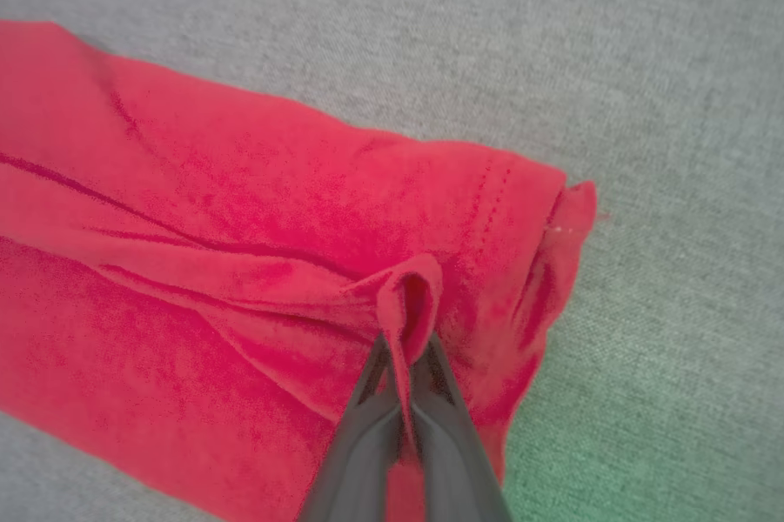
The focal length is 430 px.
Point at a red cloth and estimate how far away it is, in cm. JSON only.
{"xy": [144, 245], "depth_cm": 11.7}
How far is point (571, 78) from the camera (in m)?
0.123
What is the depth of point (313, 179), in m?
0.115
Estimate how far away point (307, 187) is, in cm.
11.5
